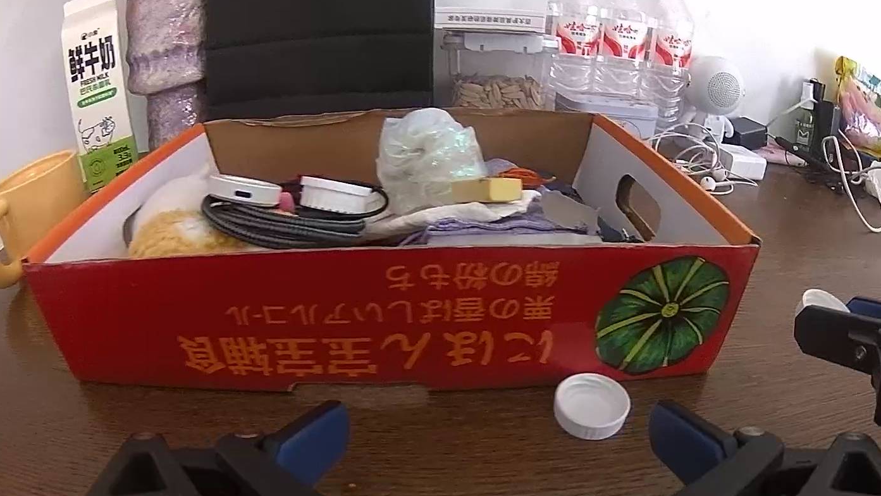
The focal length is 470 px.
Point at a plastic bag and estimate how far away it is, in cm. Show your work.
Position in the image: (427, 149)
Opposite edges: (377, 171), (478, 145)
Apparent size = sqrt((478 - 377)^2 + (171 - 145)^2) = 104 px
True size: about 6.0 cm
Depth = focal length * true size / apparent size = 470 * 6.0 / 104 = 27.1 cm
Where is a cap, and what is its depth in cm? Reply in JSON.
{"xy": [592, 403], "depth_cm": 18.2}
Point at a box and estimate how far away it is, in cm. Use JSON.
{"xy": [511, 314], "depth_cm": 17.3}
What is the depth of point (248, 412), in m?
0.174
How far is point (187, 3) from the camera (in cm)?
36.3
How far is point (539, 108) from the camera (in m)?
0.470
